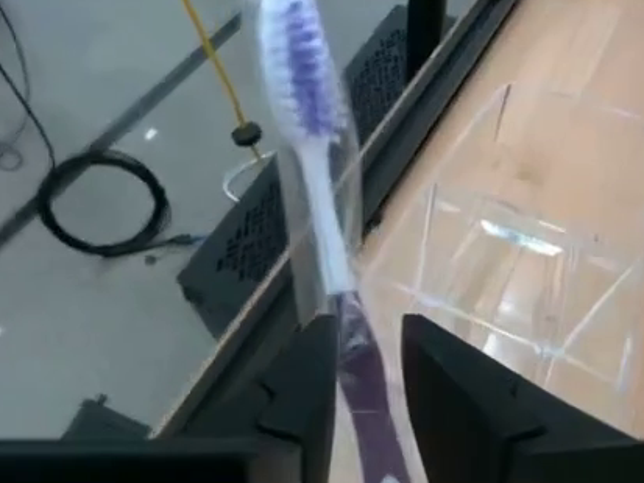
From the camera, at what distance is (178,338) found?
118.1 centimetres

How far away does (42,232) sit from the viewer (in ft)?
4.581

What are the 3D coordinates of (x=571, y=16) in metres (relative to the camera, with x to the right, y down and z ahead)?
(0.160, -0.145, 0.323)

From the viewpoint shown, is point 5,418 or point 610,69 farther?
point 5,418

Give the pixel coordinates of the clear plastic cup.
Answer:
(534, 270)

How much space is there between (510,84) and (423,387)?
0.828ft

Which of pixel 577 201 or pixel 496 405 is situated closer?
pixel 496 405

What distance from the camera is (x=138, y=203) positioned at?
1.389 meters

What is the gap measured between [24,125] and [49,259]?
1.944 feet

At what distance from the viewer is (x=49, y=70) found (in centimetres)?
179.6

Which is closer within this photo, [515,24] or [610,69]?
[610,69]

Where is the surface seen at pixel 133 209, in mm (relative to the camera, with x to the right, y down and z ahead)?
(-517, -87, 1377)

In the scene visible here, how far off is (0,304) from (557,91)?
4.591 feet

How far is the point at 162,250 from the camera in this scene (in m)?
1.326

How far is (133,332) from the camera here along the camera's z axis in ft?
3.933

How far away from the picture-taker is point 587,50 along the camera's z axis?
0.304 metres

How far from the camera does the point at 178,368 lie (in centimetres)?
113.8

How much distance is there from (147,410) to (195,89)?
1.037 metres
